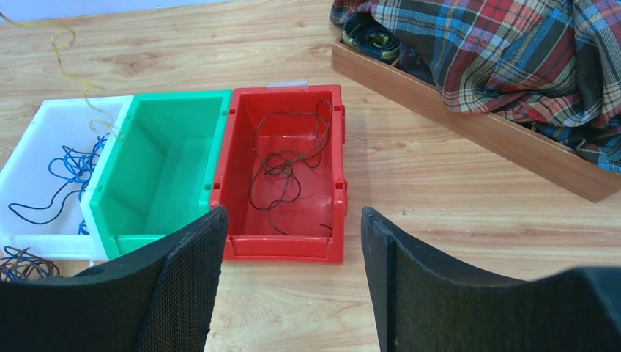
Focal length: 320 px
How far apart are the red plastic bin at (305, 218) and the green plastic bin at (151, 193) in real space, point to point?
A: 11.7 cm
B: 4.4 cm
C: 7.2 cm
D: 19.0 cm
D: 19.0 cm
What's the biggest dimension of the red plastic bin at (305, 218)?
A: 12.7 cm
B: 17.9 cm
B: 17.9 cm
Would the red plastic bin at (305, 218) make it through a 7 cm-wide passage?
A: No
B: Yes
A: No
